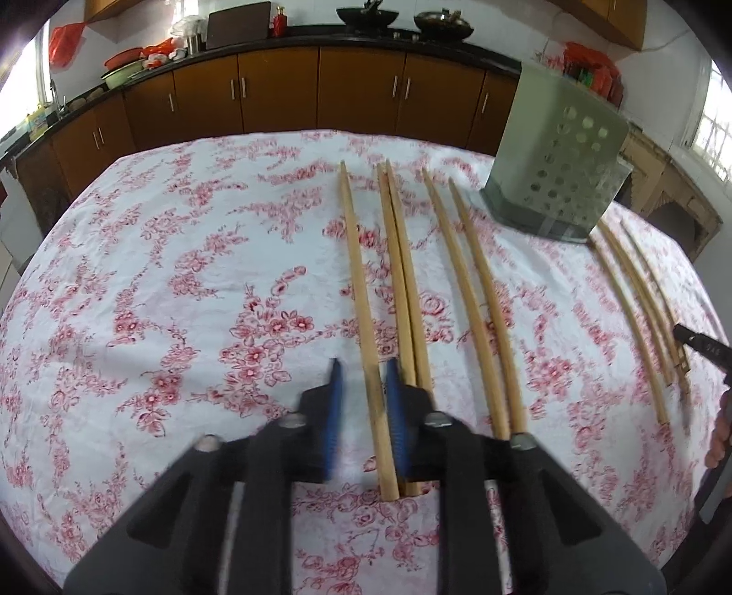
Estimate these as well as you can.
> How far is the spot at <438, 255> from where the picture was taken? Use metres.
Roughly 0.188 metres.
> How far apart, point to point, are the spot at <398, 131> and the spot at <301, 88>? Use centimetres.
Looks like 51.8 centimetres.
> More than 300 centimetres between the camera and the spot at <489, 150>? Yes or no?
No.
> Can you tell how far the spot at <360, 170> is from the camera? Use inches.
Roughly 9.9 inches.
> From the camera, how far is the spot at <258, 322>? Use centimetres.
It's roughly 14.3 centimetres from the lens.
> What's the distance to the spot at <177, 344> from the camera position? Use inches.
Roughly 5.0 inches from the viewpoint.
